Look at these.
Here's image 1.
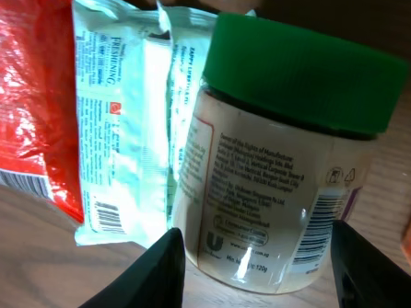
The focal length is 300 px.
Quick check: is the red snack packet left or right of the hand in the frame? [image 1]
Left.
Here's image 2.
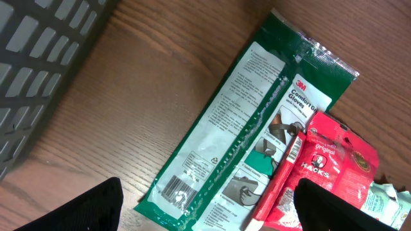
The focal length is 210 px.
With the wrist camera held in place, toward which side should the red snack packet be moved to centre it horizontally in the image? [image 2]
Left.
